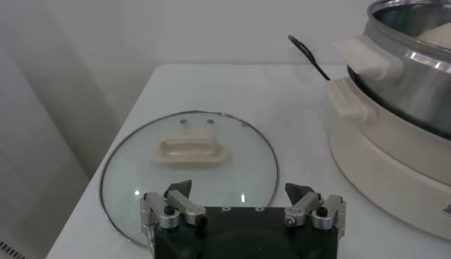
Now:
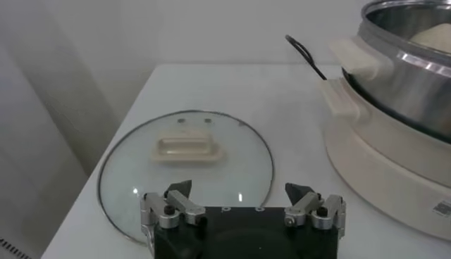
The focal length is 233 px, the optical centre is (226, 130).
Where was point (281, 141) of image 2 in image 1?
[285, 141]
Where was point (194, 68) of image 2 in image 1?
[195, 68]
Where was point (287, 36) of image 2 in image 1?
[289, 37]
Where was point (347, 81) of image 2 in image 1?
[353, 82]
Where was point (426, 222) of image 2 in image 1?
[435, 223]
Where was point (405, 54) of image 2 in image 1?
[413, 53]
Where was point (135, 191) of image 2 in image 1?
[137, 192]
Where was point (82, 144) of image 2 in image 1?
[82, 145]
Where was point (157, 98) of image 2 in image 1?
[159, 99]
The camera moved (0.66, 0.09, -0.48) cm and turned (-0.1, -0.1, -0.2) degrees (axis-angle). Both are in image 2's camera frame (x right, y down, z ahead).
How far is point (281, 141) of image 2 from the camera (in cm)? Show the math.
In image 1: (285, 141)
Lens distortion: small
Without the rotation = (285, 141) rotated by (0.1, 0.1, 0.2) degrees = (285, 141)
Shift in x = 285 - 281 = 4 px, too small to triangulate
Estimated depth ≈ 42.6 cm
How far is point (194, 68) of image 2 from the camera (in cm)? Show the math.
In image 1: (195, 68)
Lens distortion: small
Without the rotation = (195, 68) rotated by (0.1, 0.1, 0.2) degrees = (196, 67)
Shift in x = 196 - 194 = 2 px, too small to triangulate
Estimated depth ≈ 63.0 cm
